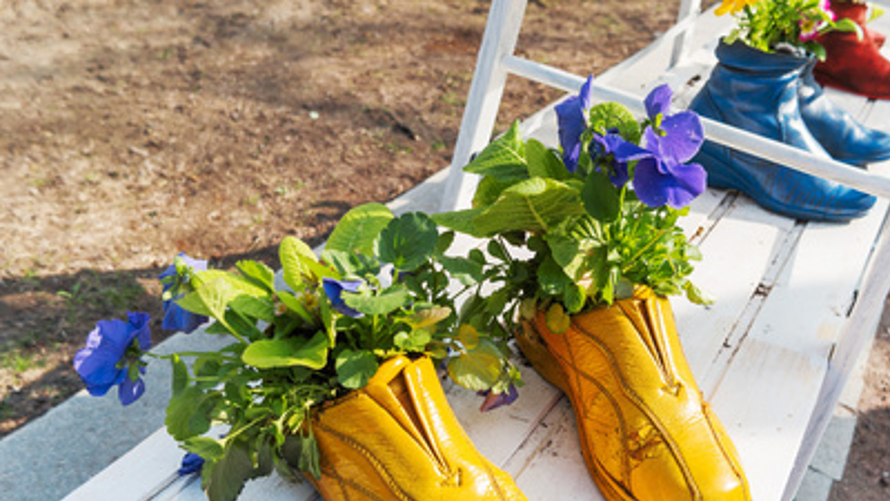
How much jaw opening does the blue rubber boot at (775, 119) require, in inches? No need to be exact.
4 inches

Compute the real length of the green leafy plant at (297, 344). [inches] No need to be exact.
10 inches

I need to know which is nearer the camera, the green leafy plant at (297, 344) or the blue rubber boot at (775, 119).
The green leafy plant

For this image, determine the depth of the potted plant in boot at (354, 415). [inches] No need to be exact.
27 inches

